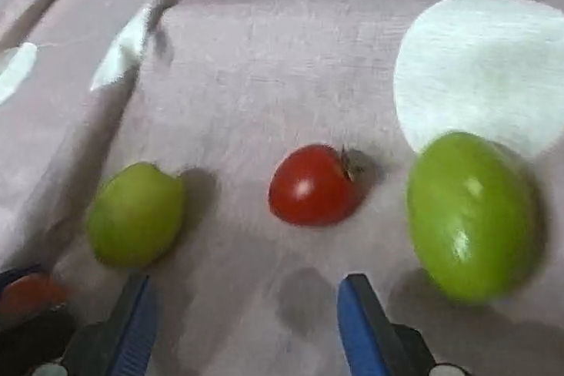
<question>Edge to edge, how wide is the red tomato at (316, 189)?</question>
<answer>3.0 centimeters</answer>
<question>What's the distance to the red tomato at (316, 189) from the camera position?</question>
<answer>15.4 centimeters</answer>
